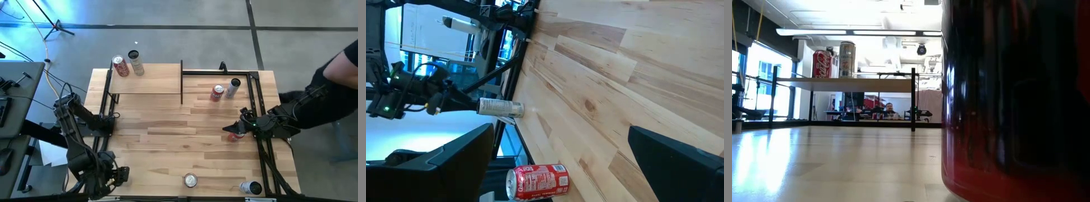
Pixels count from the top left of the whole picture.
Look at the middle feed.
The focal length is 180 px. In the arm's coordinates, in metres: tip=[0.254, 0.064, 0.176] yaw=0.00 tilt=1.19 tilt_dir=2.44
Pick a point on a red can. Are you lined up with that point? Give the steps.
Red can: pixel (536, 180)
Where the gripper would land if lowered vertically: (713, 141)
Error right in the image ≈ -0.252 m
Error up in the image ≈ -0.063 m
Image right, in the arm's axes = (cos(yaw), sin(yaw)) = (cos(0.00), sin(0.00)) = (1.000, 0.000)
Image up, in the arm's axes = (-sin(yaw), cos(yaw)) = (0.000, 1.000)
Move = error right * image right + error up * image up = -0.252 * (1.000, 0.000) + (-0.063) * (0.000, 1.000) = (-0.252, -0.063) m
New position = tip + move = (0.254, 0.064) + (-0.252, -0.063) = (0.002, 0.001) m
Distance to move = sqrt((-0.252)^2 + (-0.063)^2) = 0.260 m
Lined up (within 0.02 m)? 0.260 >= 0.02, so no
